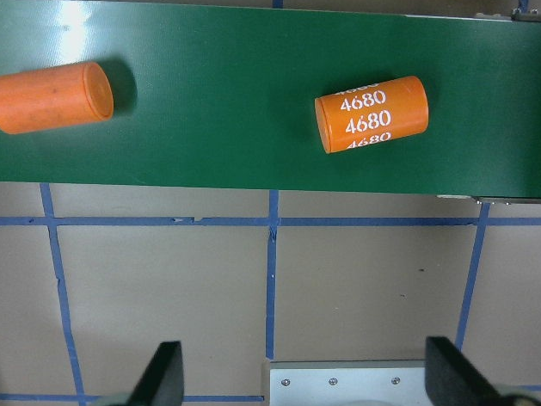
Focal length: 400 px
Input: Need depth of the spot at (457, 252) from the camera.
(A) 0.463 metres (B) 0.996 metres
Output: A
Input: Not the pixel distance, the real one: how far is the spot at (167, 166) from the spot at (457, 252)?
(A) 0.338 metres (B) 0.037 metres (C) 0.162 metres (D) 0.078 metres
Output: A
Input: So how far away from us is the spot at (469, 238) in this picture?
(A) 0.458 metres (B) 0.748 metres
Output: A
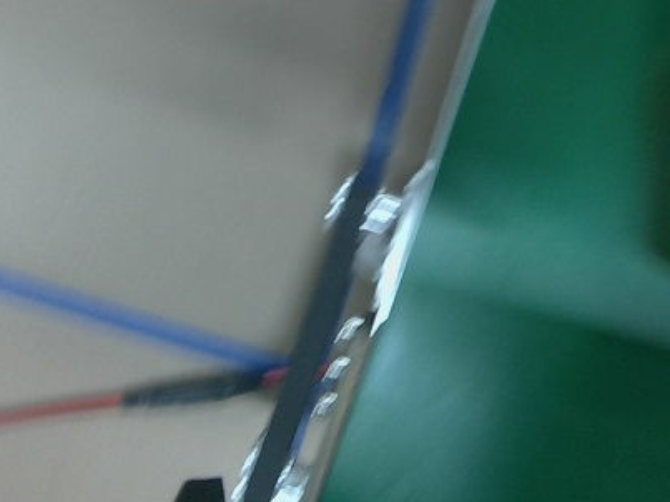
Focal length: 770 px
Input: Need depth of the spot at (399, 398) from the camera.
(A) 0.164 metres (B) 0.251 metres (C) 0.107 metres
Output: B
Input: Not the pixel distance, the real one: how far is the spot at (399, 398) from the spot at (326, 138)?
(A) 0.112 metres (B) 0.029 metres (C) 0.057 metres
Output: A
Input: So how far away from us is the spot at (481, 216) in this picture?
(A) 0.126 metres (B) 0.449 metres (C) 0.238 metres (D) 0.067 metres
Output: C
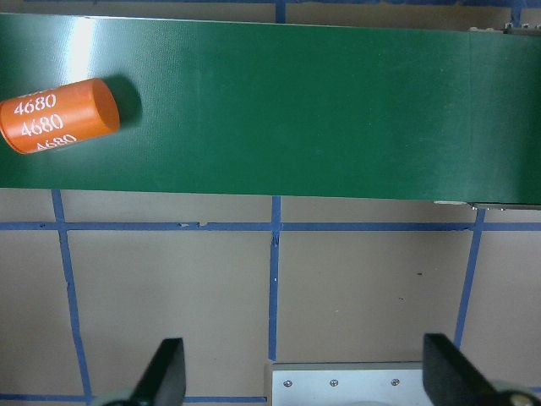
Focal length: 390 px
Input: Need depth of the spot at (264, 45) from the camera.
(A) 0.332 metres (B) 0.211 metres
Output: A
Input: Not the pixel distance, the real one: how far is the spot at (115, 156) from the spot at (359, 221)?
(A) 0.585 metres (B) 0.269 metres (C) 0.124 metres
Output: B
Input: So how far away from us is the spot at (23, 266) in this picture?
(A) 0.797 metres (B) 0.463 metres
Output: B
